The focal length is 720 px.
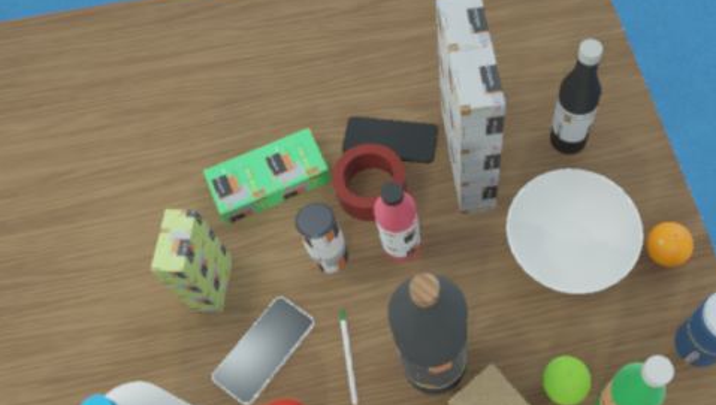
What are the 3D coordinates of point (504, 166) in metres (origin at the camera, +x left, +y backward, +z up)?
(-0.231, -1.114, 0.057)

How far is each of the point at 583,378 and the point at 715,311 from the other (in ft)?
0.617

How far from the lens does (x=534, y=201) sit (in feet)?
3.432

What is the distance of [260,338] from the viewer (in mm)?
1035

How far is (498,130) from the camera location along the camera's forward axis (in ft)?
2.888

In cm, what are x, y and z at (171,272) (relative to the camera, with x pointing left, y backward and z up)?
(22.7, -93.1, -8.7)

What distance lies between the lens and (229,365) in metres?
1.024

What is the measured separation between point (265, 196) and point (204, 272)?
164 mm

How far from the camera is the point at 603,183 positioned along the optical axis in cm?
101.6

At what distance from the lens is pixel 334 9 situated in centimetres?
129.6

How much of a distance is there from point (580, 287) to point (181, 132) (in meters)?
0.681

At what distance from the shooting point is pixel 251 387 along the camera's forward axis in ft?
3.301

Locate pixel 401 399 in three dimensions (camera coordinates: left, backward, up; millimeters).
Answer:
(-60, -978, -268)

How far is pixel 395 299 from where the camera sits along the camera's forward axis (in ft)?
2.564

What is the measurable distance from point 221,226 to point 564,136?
1.769 feet

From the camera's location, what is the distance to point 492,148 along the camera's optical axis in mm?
918
